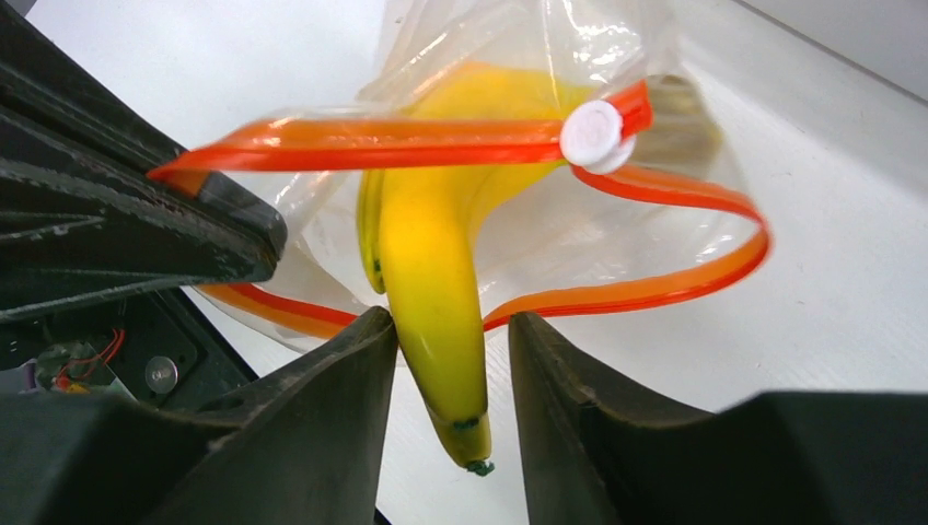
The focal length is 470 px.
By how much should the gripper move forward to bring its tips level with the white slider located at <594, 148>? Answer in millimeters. About 10 millimeters along the axis.
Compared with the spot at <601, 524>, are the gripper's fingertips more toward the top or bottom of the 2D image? The gripper's fingertips are closer to the top edge than the spot at <601, 524>.
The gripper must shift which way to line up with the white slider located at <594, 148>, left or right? The answer is right.
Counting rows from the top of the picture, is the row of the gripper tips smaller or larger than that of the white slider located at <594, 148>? The row number is larger for the gripper tips.
